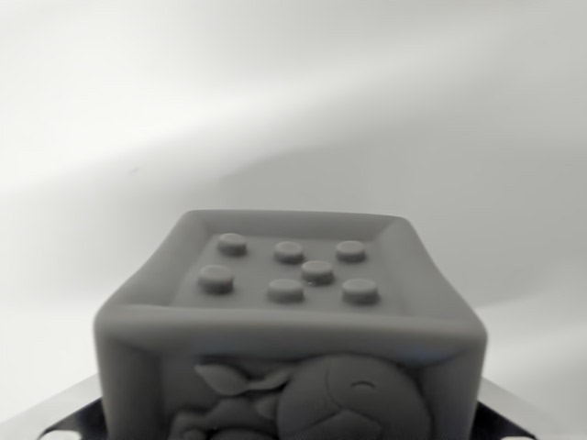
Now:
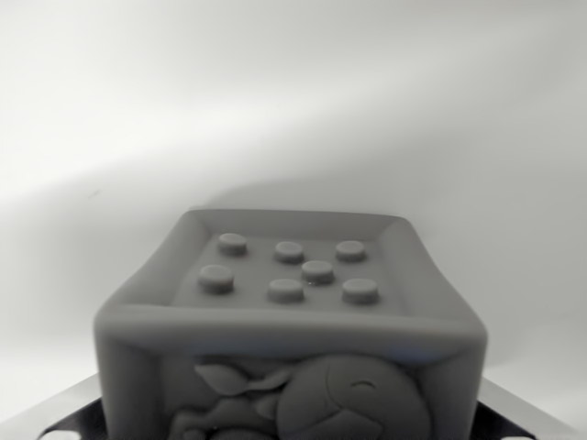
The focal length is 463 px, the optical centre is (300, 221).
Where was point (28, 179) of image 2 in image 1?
[82, 159]
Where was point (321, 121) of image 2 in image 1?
[316, 112]
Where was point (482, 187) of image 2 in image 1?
[445, 164]
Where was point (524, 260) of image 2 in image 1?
[480, 224]
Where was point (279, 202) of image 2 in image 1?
[282, 177]
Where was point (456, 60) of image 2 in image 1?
[421, 63]
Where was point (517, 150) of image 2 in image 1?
[472, 135]
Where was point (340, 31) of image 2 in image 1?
[330, 41]
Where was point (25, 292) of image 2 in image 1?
[76, 252]
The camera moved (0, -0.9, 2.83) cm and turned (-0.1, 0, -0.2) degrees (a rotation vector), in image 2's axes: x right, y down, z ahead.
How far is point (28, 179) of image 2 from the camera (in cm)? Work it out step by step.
Match in image 1: (82, 159)
Lens distortion: small
With the camera's turn undone = (82, 159) rotated by (0.1, 0, 0.2) degrees = (82, 157)
Parallax in x = 82 - 28 = 54 px
Pixels from centre = 82 - 300 = -218 px
Depth = (focal length × move right - pixels from centre × move ahead) / parallax = (463 × 0 - (-218) × 2.83) / 54 = (0 - (-616.94)) / 54 = 616.94 / 54 = 11.4 cm
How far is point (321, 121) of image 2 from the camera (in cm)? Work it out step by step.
Match in image 1: (316, 112)
Lens distortion: small
With the camera's turn undone = (316, 112) rotated by (0.1, 0, 0.2) degrees = (316, 111)
Parallax in y = 111 - 121 = -10 px
Pixels from centre = 111 - 221 = -110 px
Depth = (focal length × move down - pixels from centre × move ahead) / parallax = (463 × (-0.9) - (-110) × 2.83) / (-10) = (-416.7 - (-311.3)) / (-10) = -105.4 / (-10) = 10.5 cm
